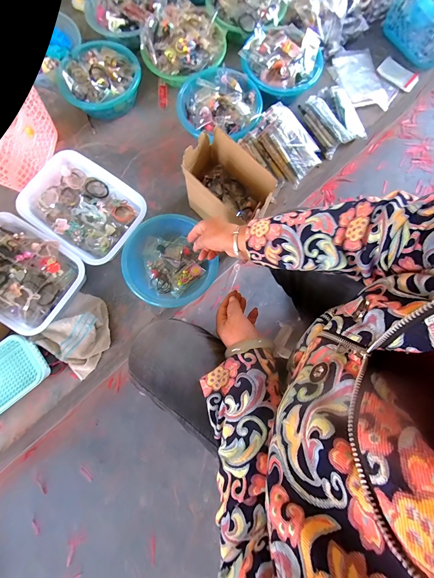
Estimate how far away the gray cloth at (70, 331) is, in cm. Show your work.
Opposite edges: (103, 301), (57, 358)
Real size ≈ 18.0 cm
Size in pixels = √((103 - 57)² + (358 - 301)²) = 73 px
Focal length ≈ 260 px
Depth = focal length × real size / size in pixels = 260 × 18.0 / 73 = 64.1 cm
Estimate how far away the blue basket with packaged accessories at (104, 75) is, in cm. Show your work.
Opposite edges: (56, 78), (141, 78)
Real size ≈ 24.2 cm
Size in pixels = 141 - 56 = 85 px
Depth = focal length × real size / size in pixels = 260 × 24.2 / 85 = 74.0 cm
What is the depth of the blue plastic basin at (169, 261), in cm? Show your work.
Opposite edges: (120, 260), (218, 260)
Real size ≈ 24.5 cm
Size in pixels = 218 - 120 = 98 px
Depth = focal length × real size / size in pixels = 260 × 24.5 / 98 = 65.0 cm
